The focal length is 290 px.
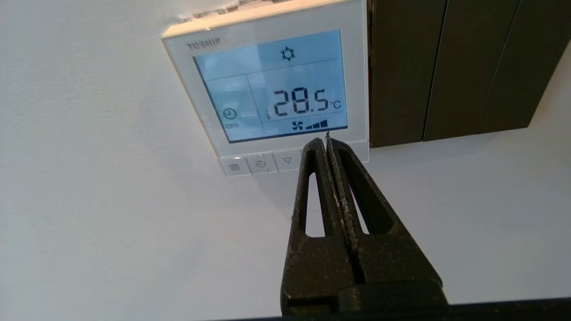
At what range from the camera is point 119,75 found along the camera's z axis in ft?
0.496

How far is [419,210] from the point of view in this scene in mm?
205

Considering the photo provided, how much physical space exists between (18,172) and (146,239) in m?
0.097

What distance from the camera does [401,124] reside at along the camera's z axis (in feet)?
0.510

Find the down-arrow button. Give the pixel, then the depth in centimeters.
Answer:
(287, 160), 16.7 centimeters

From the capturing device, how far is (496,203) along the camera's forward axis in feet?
0.640

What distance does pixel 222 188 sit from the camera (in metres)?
0.204

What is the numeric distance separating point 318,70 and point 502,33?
0.083m

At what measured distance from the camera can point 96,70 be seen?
14.9 centimetres

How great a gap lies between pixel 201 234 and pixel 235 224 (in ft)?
0.105

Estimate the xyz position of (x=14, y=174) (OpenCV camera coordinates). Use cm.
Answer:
(-18.7, 0.8, 19.3)

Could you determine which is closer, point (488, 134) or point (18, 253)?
point (488, 134)

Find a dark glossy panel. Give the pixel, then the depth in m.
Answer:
(445, 66), 0.136 m

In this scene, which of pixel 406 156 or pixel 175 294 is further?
pixel 175 294

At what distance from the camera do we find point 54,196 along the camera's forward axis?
207mm

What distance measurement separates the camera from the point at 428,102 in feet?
0.484

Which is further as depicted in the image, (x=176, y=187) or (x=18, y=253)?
(x=18, y=253)

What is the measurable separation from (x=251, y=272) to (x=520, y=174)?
215mm

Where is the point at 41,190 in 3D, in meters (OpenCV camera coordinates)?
(-0.177, 0.020, 0.203)
